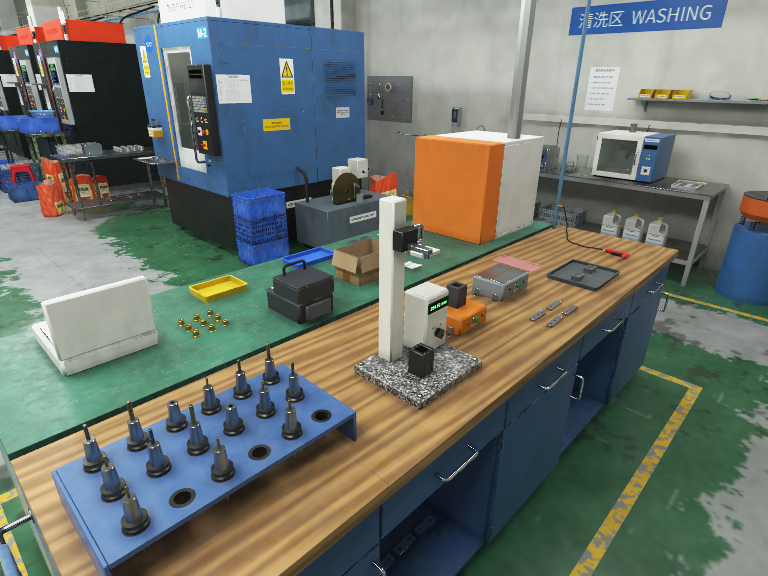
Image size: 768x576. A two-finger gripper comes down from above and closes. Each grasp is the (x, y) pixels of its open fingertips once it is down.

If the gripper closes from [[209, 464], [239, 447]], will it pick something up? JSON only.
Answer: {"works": false, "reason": "misses"}

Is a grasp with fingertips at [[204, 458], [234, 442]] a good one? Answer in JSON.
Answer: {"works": true}

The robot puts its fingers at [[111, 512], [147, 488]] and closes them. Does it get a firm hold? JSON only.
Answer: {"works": true}

